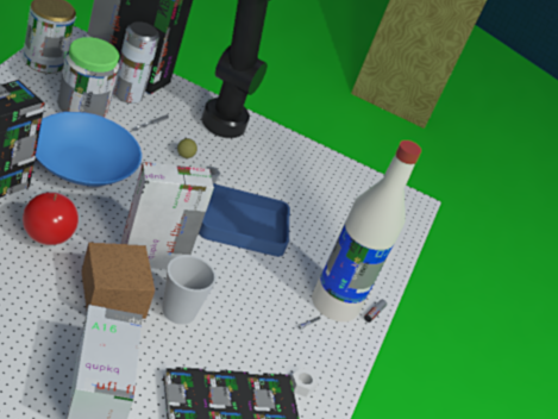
Question: Is the box at (118, 277) nearer to the camera than the bowl at (87, 149), or the other way round?
(A) the bowl (B) the box
Answer: B

Question: Which has the lower depth value, the point at (254, 230) or the point at (123, 302)?
(A) the point at (254, 230) (B) the point at (123, 302)
Answer: B

Question: Determine the distance from the bowl at (87, 149) to the jar at (88, 76).
(A) 0.03 m (B) 0.22 m (C) 0.11 m (D) 0.06 m
Answer: C

Question: I'd like the distance from the camera to the can at (48, 33).
(A) 1.02 m (B) 1.68 m
Answer: B

Question: Say which is nearer to the lens: the point at (130, 316) or the jar at (88, 76).
(A) the jar at (88, 76) (B) the point at (130, 316)
Answer: B

Question: How far is the box at (118, 277) to the can at (48, 33)?
(A) 0.96 m (B) 0.54 m
Answer: B

Question: camera to the point at (27, 57) distance pls
(A) 5.77 m (B) 0.94 m (C) 3.15 m (D) 1.72 m
Answer: D

